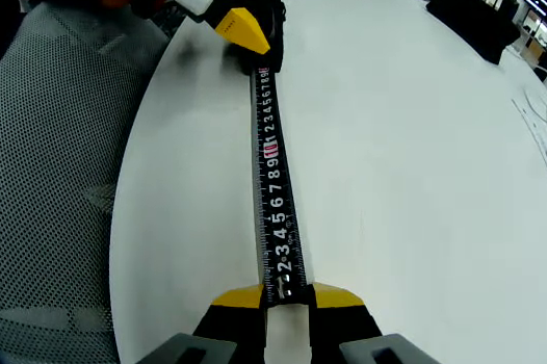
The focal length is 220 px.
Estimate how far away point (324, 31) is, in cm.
24.2
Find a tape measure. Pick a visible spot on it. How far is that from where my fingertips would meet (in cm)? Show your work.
Where the fingertips would meet: pixel (287, 282), depth ≈ 12.5 cm
Tape measure: pixel (280, 251), depth ≈ 12.4 cm
Forward = object depth - fingertip depth = 12.4 - 12.5 = -0.1 cm
Right of the fingertips ≈ -0.4 cm
Down from the fingertips ≈ -2.2 cm
Total distance = sqrt(forward^2 + right^2 + down^2) = sqrt((-0.1)^2 + (-0.4)^2 + (-2.2)^2) = 2.2 cm
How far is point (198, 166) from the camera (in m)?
0.162
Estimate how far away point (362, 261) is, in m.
0.128
